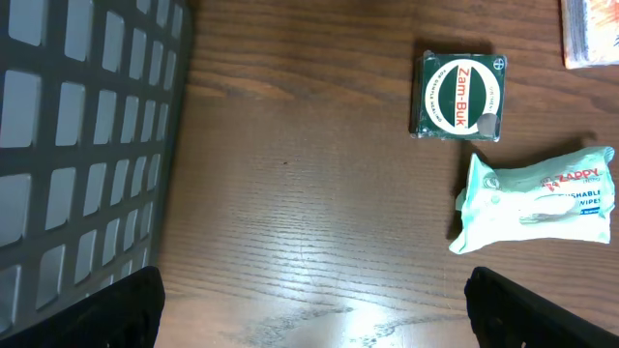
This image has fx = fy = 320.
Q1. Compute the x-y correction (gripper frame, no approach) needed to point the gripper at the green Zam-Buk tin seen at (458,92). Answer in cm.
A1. Go 11.0 cm to the right and 2.5 cm up.

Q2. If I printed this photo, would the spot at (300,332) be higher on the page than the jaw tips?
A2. No.

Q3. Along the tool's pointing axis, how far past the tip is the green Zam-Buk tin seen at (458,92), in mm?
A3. 165 mm ahead.

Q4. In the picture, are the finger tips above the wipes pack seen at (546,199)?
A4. No.

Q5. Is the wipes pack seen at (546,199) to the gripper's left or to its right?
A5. My answer: right.

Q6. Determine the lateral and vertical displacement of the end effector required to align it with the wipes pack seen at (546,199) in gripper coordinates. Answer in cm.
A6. In the tool frame, pointing the fingers straight at the wipes pack seen at (546,199) calls for a shift of 17.0 cm to the right and 4.3 cm down.

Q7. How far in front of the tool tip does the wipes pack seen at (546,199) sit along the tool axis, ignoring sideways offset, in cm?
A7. Around 12.3 cm to go.

